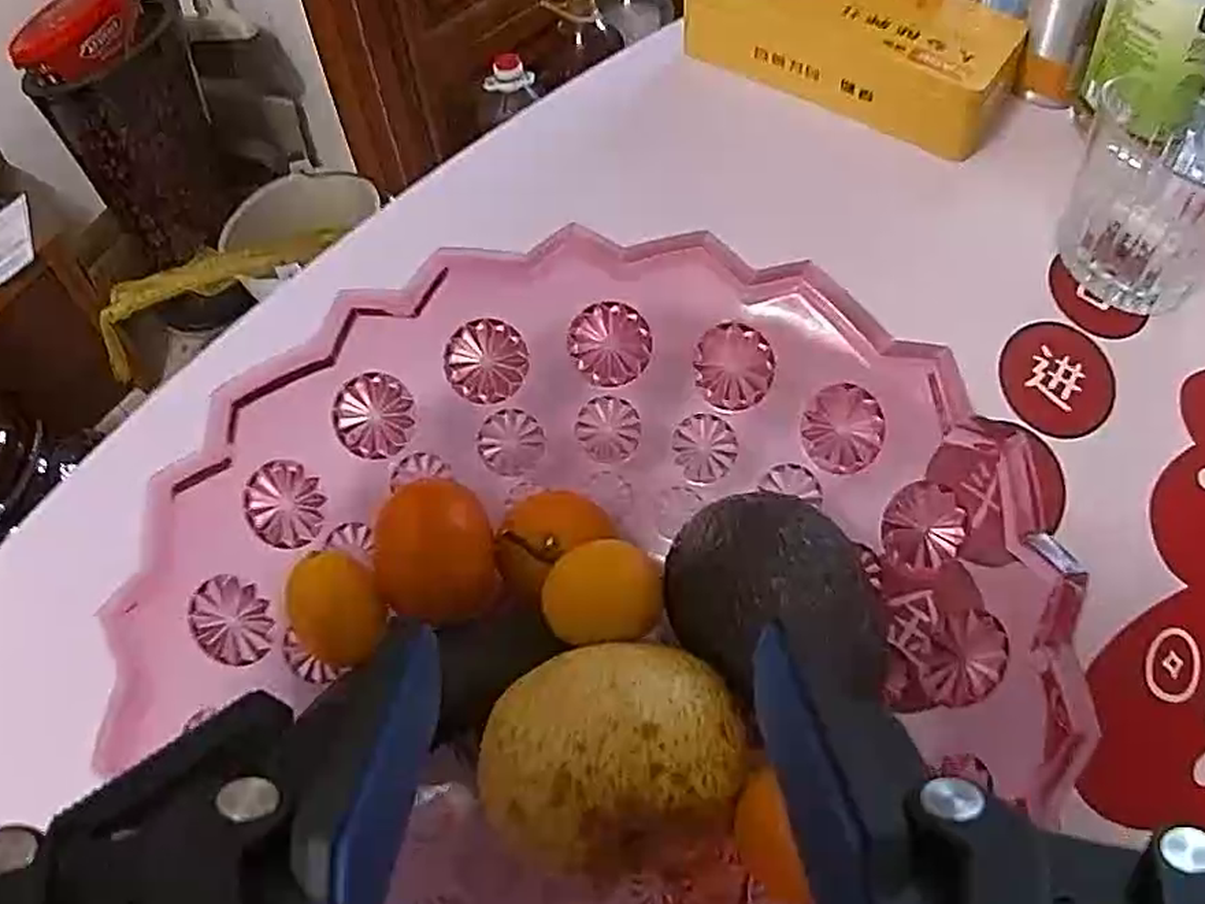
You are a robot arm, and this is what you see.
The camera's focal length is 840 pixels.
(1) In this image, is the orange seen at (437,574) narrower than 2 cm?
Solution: Nope.
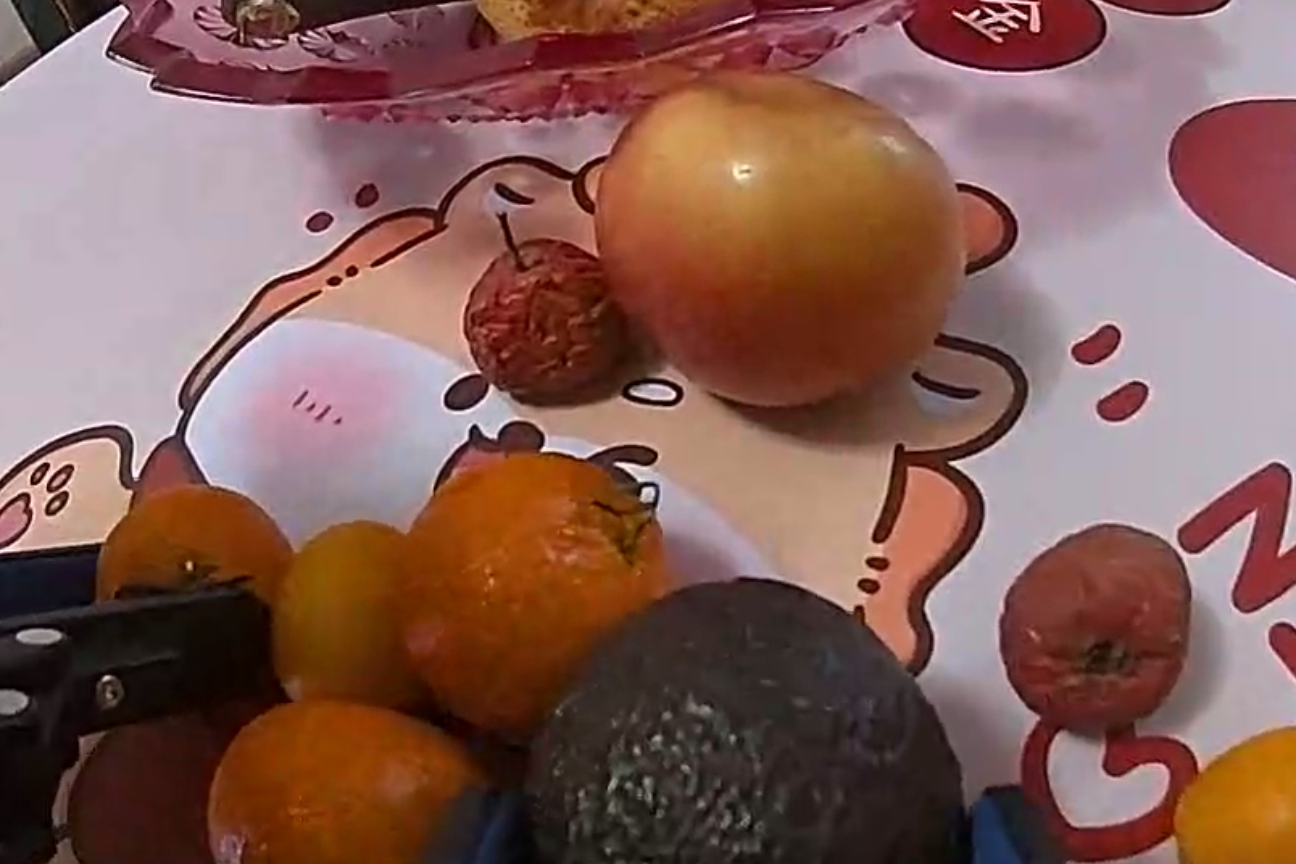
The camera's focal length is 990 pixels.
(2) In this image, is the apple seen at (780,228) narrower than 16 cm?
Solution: Yep.
